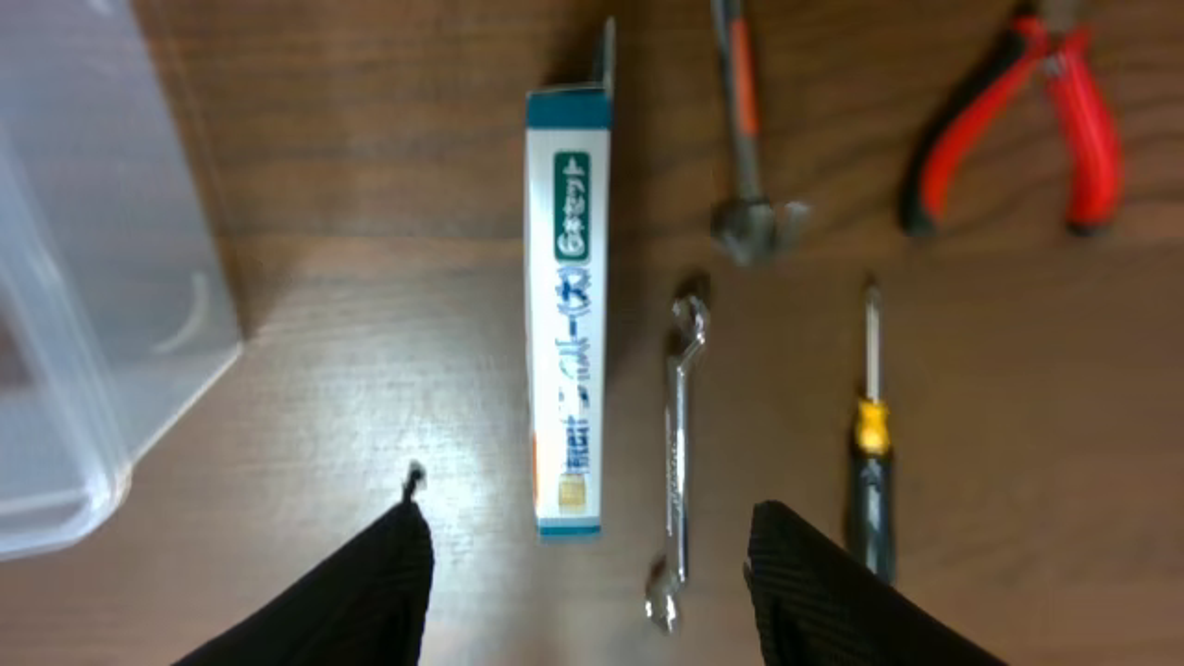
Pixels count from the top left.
Wider than 3.7 cm? I mean the box seen at column 568, row 111. Answer yes or no. No.
Find which of the screwdriver and the box seen at column 568, row 111 lies farther from the camera. Reply in plain English. In terms of distance to the camera, between the screwdriver and the box seen at column 568, row 111 the larger belongs to the screwdriver.
I'd like the real length of the box seen at column 568, row 111, please. In centimeters, please. Reply in plain English. In the real world, the longest dimension of the box seen at column 568, row 111 is about 13.0 cm.
